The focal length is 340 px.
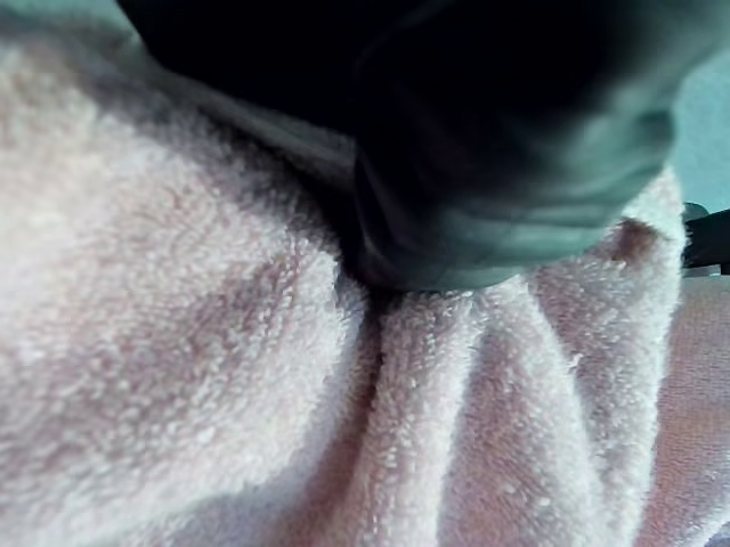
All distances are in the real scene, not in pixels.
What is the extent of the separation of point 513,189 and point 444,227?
1.5 centimetres

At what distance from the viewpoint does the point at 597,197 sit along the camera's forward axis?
69 mm

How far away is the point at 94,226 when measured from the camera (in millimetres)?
89

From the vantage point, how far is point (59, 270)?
85 millimetres

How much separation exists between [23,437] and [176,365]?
0.034m

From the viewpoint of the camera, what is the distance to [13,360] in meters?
0.078

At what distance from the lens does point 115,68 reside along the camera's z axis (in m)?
0.090

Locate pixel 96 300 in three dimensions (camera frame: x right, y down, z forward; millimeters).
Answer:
(-68, 4, 85)

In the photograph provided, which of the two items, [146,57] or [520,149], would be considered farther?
[146,57]

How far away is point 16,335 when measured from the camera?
3.10 inches

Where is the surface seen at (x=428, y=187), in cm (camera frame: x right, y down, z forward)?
(1.1, -1.9, 6.8)

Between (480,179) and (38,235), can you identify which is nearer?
(480,179)

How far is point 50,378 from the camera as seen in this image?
0.080m

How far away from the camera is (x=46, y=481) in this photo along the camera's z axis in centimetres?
7.4

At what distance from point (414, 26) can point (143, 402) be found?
98 millimetres

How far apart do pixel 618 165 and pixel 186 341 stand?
0.315ft

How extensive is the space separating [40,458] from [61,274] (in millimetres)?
42

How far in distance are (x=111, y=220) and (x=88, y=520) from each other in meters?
0.070

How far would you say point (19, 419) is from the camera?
7.5 cm

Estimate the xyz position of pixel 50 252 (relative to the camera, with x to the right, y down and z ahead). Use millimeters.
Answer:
(-80, -8, 86)
